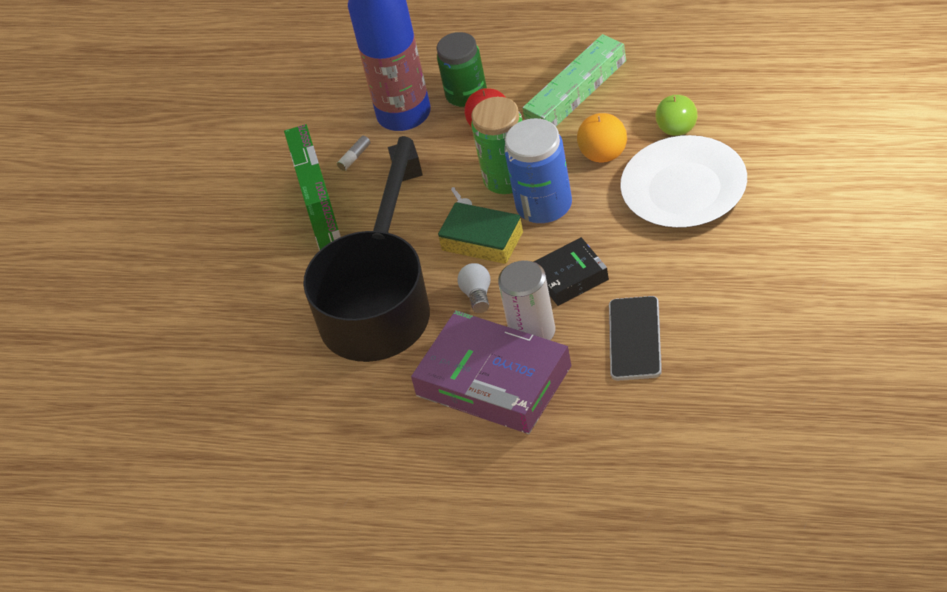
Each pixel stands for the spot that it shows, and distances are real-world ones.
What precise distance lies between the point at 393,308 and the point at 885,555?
29.91 inches

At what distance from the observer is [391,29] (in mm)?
3190

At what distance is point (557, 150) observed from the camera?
10.109 feet

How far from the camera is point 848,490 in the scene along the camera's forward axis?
2.773m

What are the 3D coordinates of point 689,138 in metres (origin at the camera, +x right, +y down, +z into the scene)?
(0.327, -0.238, 3.210)

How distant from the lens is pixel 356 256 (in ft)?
10.210

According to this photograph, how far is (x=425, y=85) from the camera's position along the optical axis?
3.339 m

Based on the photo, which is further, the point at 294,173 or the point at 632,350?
the point at 294,173

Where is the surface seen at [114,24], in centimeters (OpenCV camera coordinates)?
(-61.2, -46.2, 362.3)

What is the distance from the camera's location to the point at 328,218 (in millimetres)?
3154

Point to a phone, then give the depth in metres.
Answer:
(635,338), 2.985 metres

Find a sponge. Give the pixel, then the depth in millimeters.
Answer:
(480, 232), 3123 millimeters

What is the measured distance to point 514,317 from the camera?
2962 mm

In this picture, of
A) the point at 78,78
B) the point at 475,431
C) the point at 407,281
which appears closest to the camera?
the point at 475,431

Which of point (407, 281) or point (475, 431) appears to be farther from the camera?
point (407, 281)

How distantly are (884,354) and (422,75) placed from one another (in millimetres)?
867

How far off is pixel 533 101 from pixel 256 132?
1.489ft

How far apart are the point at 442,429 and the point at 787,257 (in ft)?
1.837

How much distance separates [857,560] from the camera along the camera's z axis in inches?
106.33
